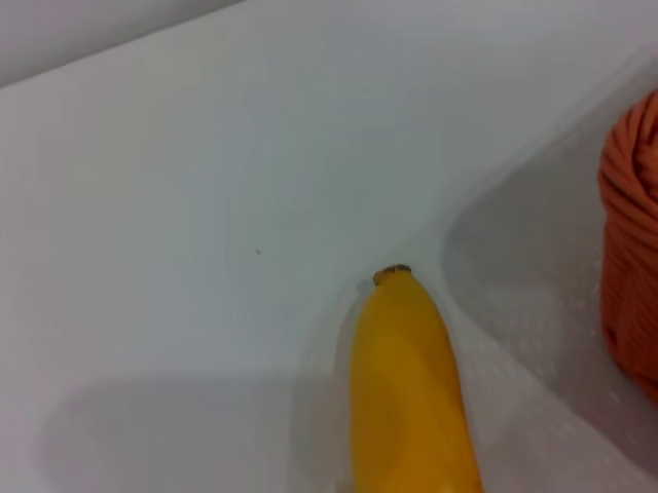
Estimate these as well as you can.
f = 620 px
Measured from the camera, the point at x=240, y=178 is 28.2 cm away.
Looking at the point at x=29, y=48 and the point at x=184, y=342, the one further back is the point at x=29, y=48.
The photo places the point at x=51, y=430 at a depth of 21.8 cm.
